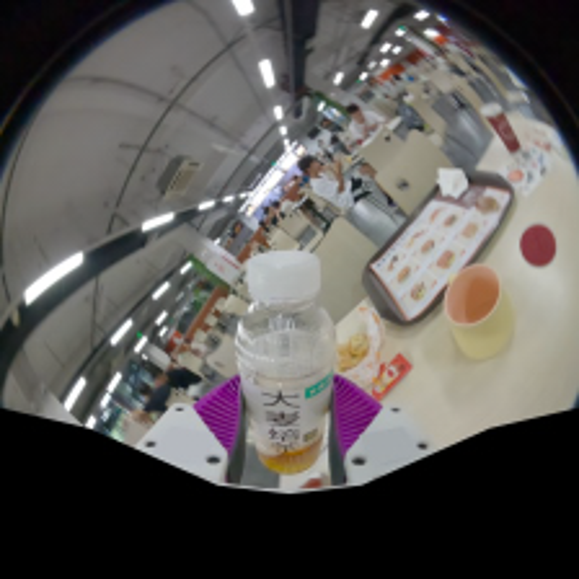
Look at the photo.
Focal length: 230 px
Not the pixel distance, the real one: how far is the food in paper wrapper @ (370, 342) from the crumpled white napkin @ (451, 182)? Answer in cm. roughly 45.9 centimetres
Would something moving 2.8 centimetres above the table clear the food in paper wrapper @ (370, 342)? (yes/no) no
